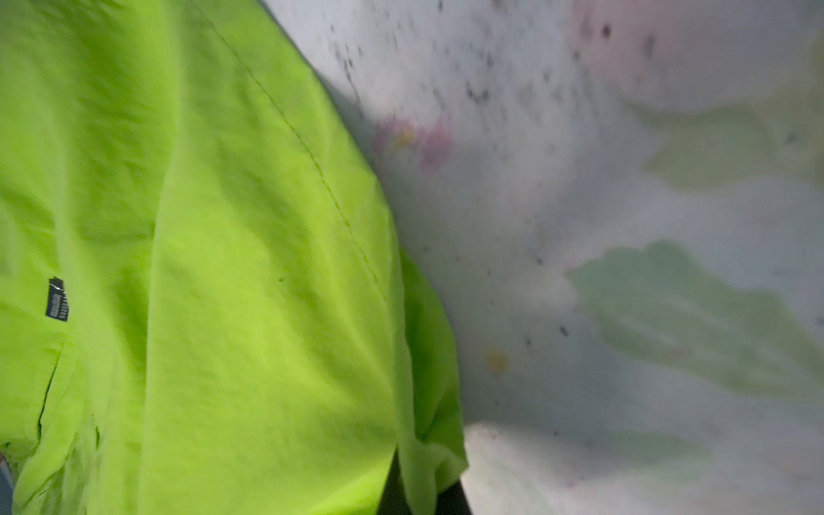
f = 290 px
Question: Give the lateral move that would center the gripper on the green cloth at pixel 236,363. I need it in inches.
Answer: Centering the tool tip on the green cloth at pixel 236,363 calls for a sideways translation of 2.7 inches left.

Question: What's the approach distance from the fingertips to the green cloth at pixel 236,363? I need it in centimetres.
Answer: To be level with the green cloth at pixel 236,363, the gripper must still advance 2.4 centimetres.

